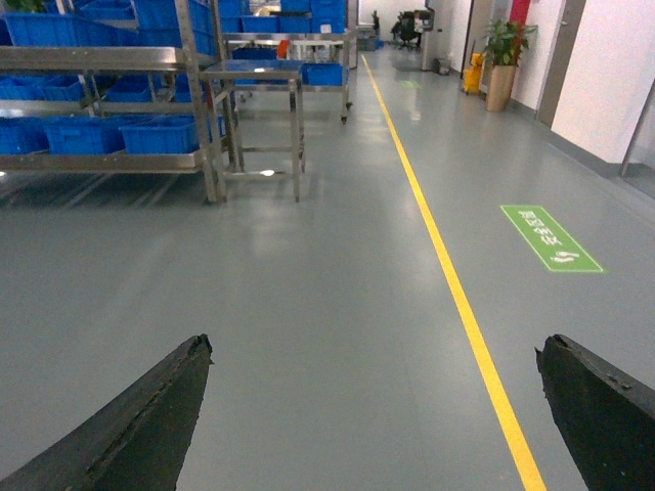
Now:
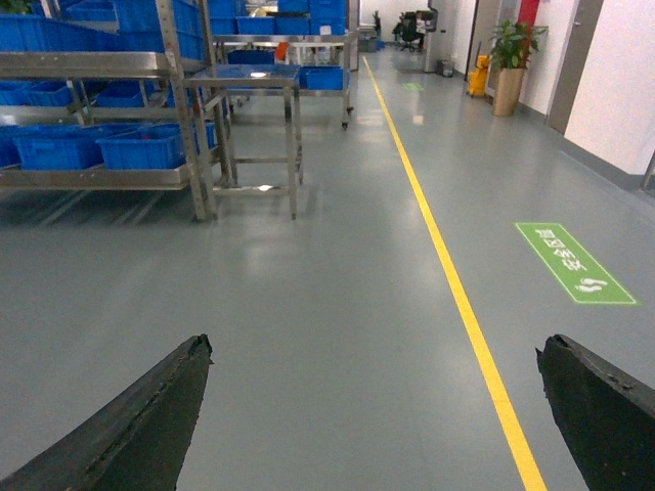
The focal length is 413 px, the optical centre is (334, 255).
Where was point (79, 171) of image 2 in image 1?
[102, 155]
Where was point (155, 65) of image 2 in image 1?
[173, 59]
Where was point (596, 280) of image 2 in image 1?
[569, 253]
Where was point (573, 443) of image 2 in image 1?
on the gripper
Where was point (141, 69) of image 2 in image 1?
[162, 62]
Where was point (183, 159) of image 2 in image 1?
[197, 145]
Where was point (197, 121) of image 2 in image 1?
[209, 111]
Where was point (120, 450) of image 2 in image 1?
on the gripper
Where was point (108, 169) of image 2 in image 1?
[129, 154]
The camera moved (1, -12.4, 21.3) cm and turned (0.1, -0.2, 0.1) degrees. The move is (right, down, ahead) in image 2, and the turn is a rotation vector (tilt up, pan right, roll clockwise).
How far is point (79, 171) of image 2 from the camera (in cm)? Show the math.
In image 1: (102, 155)
Lens distortion: small
Without the rotation = (102, 155) rotated by (-0.1, 0.2, -0.1) degrees = (104, 156)
Parallax in x = 104 - 79 = 25 px
Pixels from centre = 104 - 334 = -230 px
Depth = (focal length * move right - pixels from centre * move ahead) / parallax = (413 * 1 - (-230) * 21.3) / 25 = (413 - (-4899)) / 25 = 5312 / 25 = 212.5 cm
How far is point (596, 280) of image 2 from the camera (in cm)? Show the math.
In image 1: (569, 253)
Lens distortion: small
Without the rotation = (569, 253) rotated by (-0.1, 0.2, -0.1) degrees = (571, 253)
Parallax in y = 253 - 280 = -27 px
Pixels from centre = 253 - 255 = -2 px
Depth = (focal length * move down - pixels from centre * move ahead) / parallax = (413 * (-12.4) - (-2) * 21.3) / (-27) = (-5121.2 - (-42.6)) / (-27) = -5078.6 / (-27) = 188.1 cm
